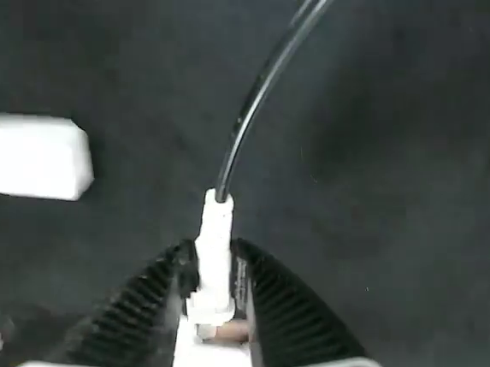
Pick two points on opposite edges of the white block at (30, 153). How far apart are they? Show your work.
Physical size ≈ 3.7 cm
Opposite edges: (28, 196), (32, 116)
Size in the image = √((32 - 28)² + (196 - 116)²) = 80 px
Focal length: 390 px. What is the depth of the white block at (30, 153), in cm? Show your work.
Distance = focal length × physical size / size in the image = 390 × 3.7 / 80 = 18.0 cm
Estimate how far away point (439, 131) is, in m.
0.170
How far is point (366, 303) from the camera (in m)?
0.241
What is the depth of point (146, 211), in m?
0.207
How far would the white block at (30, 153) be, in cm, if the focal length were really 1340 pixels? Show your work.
Distance = focal length × physical size / size in the image = 1340 × 3.7 / 80 = 62.0 cm
